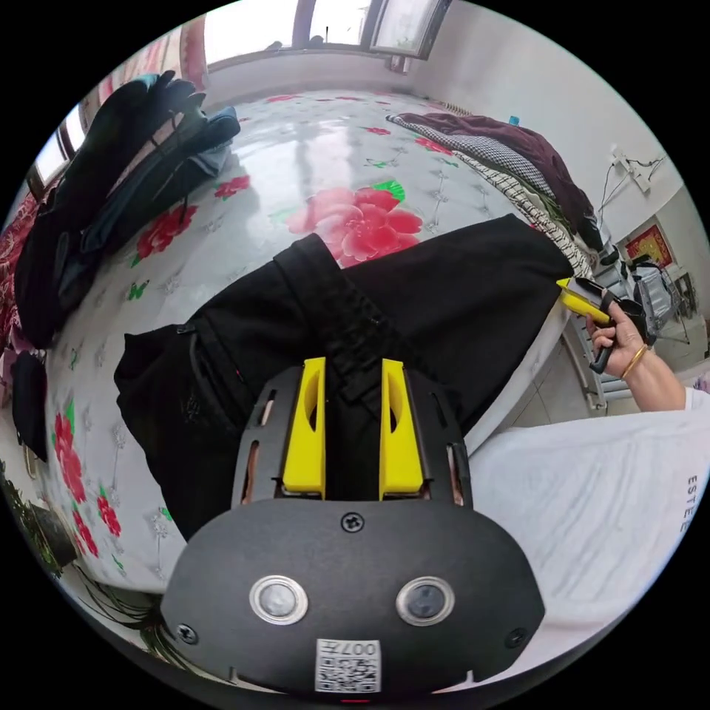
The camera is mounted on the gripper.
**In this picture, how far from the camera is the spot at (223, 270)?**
About 237 mm.

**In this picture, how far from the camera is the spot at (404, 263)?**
About 244 mm.

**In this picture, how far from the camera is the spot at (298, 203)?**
About 276 mm.

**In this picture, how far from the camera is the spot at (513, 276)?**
About 253 mm.

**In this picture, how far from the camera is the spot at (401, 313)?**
About 223 mm.

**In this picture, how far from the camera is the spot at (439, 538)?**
About 41 mm.

